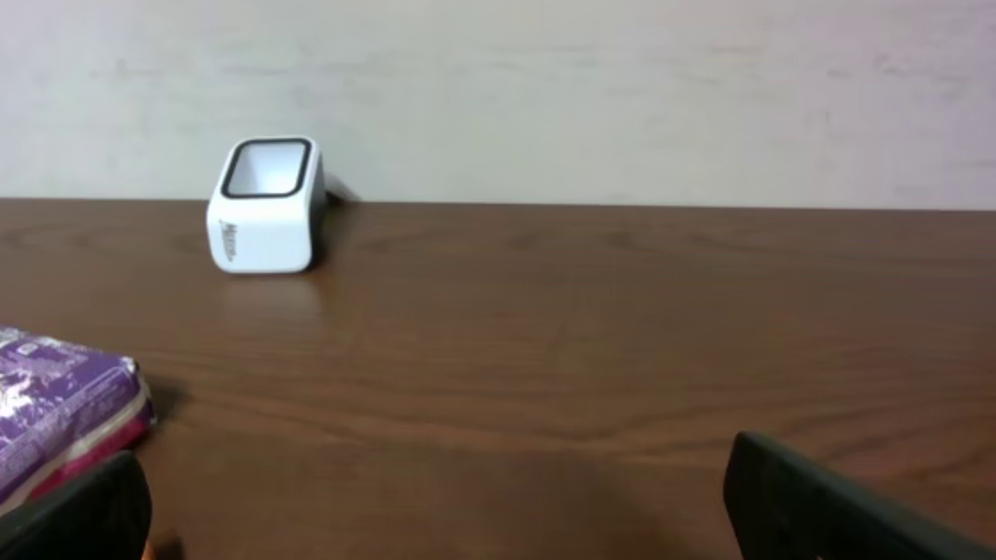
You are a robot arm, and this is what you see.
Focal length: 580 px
Q1. Lateral offset, tool tip to the purple snack pack? Roughly is fine.
A1. 20 cm left.

Q2. What advance is still needed to bring the fingertips level with the purple snack pack? Roughly is fine.
A2. Approx. 16 cm.

